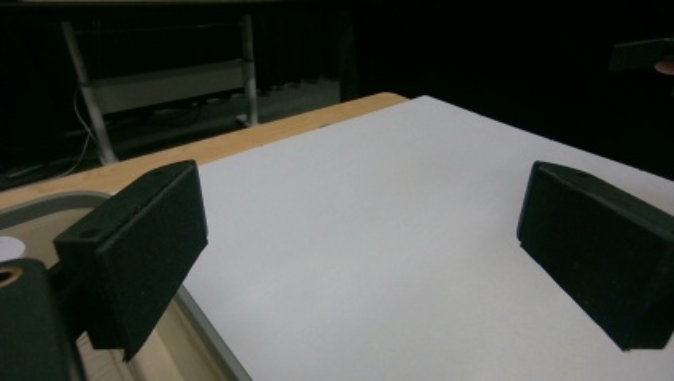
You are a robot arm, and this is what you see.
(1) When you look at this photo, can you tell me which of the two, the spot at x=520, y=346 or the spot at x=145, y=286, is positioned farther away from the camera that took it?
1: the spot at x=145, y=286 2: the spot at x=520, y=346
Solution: 2
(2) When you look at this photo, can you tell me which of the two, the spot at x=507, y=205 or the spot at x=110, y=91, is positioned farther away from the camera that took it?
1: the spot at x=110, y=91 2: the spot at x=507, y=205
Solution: 1
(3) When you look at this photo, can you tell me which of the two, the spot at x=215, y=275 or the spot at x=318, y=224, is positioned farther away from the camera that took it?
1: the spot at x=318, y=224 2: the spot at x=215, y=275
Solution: 1
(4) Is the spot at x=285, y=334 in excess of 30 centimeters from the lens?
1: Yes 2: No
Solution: 2
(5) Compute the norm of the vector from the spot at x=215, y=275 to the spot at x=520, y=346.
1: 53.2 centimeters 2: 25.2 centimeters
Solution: 2
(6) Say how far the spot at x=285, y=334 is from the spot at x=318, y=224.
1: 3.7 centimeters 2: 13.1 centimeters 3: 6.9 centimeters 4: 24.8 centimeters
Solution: 2
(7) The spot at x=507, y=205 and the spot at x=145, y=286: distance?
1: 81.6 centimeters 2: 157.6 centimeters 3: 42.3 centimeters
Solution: 3
